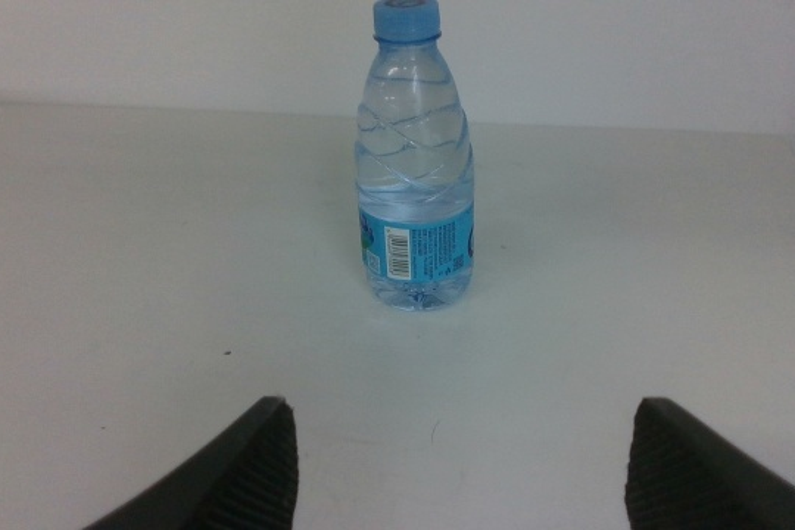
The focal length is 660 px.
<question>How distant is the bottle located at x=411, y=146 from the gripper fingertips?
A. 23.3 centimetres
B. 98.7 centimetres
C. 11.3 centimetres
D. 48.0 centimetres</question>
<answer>A</answer>
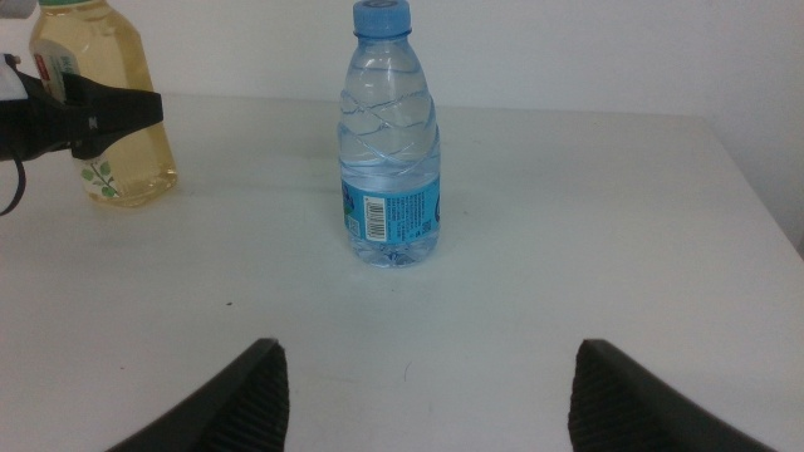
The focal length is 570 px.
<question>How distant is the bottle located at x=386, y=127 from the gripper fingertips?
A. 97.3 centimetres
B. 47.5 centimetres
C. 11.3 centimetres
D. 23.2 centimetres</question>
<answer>D</answer>
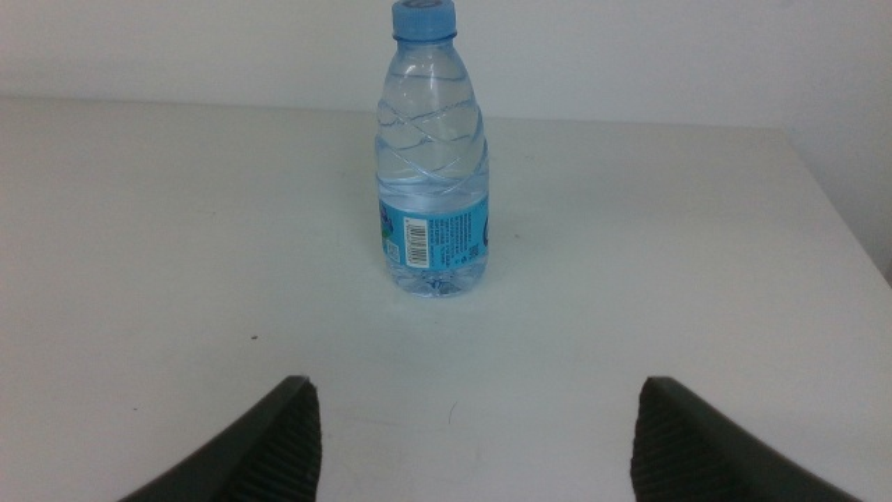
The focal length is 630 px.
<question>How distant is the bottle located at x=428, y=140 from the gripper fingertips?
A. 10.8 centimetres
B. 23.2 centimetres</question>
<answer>B</answer>
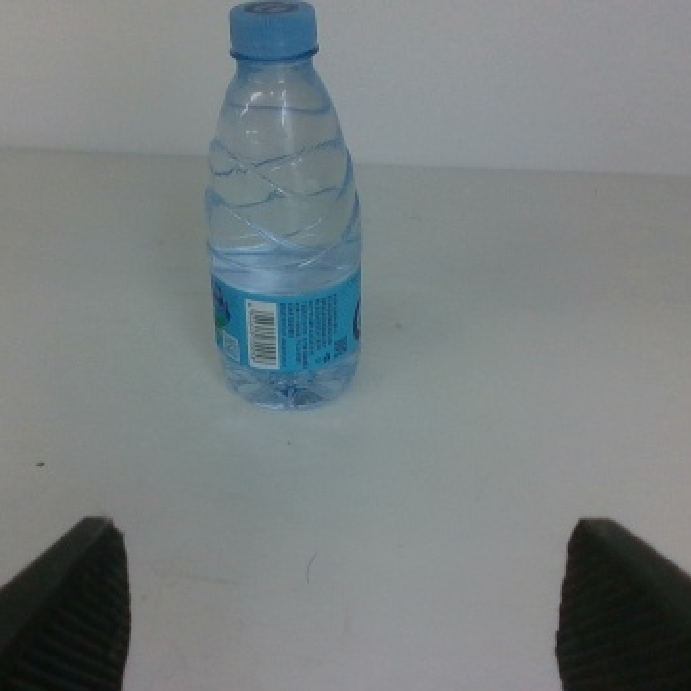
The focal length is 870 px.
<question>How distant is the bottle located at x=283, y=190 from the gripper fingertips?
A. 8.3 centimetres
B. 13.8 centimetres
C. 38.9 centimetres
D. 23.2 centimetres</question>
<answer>D</answer>
